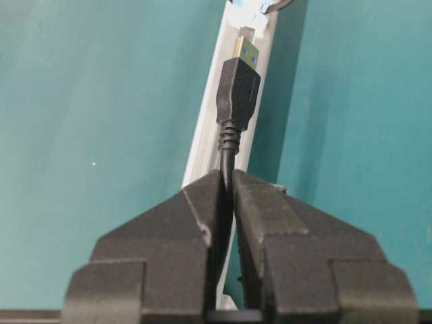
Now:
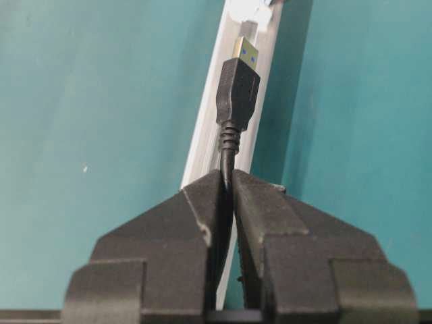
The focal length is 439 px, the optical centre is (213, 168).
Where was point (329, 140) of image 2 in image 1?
[322, 139]
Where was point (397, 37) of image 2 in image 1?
[387, 43]
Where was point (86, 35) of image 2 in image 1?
[93, 41]
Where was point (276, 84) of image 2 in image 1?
[272, 87]
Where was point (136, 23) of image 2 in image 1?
[141, 30]
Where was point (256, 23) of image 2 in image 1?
[253, 29]
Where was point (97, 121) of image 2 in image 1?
[103, 121]
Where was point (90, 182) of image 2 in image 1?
[96, 178]
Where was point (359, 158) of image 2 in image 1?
[351, 156]
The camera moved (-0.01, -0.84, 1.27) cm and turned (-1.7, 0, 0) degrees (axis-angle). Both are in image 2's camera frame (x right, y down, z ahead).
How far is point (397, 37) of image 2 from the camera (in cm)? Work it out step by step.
Match in image 1: (387, 43)
Lens distortion: small
Corrected for the turn = (387, 43) rotated by (1.7, 0, 0) degrees = (389, 29)
Shift in x = 389 - 397 = -8 px, too small to triangulate
Estimated depth ≈ 26.3 cm
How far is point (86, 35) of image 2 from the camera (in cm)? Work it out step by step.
Match in image 1: (93, 41)
Lens distortion: small
Corrected for the turn = (93, 41) rotated by (1.7, 0, 0) degrees = (92, 27)
Shift in y = 27 - 35 = -8 px, too small to triangulate
Estimated depth ≈ 23.9 cm
